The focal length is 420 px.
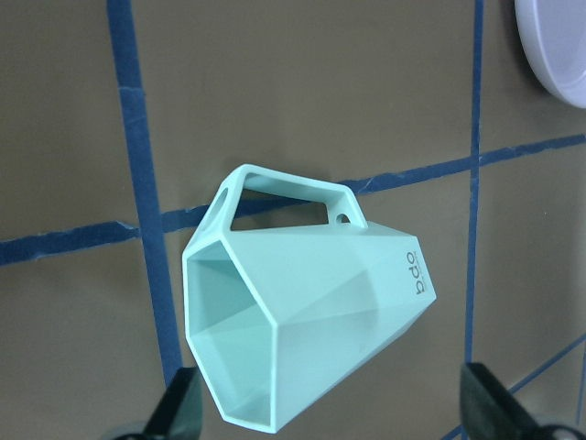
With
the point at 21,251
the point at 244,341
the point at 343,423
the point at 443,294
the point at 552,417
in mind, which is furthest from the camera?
the point at 552,417

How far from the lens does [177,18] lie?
0.598ft

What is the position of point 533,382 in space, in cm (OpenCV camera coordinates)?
(25.0, 16.9, 44.6)

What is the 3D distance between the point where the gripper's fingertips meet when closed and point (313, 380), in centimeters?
0.6

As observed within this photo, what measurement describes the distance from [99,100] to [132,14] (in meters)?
0.038

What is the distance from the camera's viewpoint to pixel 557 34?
34.4 cm

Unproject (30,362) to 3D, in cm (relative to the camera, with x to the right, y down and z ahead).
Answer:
(-10.8, 5.7, 17.3)

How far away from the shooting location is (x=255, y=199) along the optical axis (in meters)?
0.218

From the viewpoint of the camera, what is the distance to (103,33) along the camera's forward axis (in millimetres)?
168

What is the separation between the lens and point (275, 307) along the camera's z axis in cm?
14.8

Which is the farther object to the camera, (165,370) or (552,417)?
(552,417)

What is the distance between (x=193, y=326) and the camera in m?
0.209

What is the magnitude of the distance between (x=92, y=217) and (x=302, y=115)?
0.379 ft

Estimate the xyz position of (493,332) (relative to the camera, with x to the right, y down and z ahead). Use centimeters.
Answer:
(17.8, 9.9, 38.1)

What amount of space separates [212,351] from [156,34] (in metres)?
0.147

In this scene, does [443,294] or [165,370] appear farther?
[443,294]

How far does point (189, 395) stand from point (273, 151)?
128mm

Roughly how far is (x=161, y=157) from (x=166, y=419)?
0.114m

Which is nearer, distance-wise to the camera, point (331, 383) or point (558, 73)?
point (331, 383)

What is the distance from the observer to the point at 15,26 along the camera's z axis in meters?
0.151

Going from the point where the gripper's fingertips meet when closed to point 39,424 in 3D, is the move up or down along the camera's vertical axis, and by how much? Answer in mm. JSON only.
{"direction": "down", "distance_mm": 28}

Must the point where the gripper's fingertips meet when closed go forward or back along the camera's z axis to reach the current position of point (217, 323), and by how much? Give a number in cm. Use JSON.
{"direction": "forward", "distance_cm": 5.7}

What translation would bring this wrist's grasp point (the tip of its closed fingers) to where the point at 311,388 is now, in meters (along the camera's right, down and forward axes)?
(-0.006, 0.006, 0.001)

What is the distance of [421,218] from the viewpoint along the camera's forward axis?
0.976 feet

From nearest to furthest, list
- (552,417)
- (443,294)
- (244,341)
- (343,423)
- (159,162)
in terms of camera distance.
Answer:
(159,162) → (244,341) → (343,423) → (443,294) → (552,417)

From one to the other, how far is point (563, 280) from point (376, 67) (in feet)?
1.115

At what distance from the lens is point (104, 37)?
0.168m
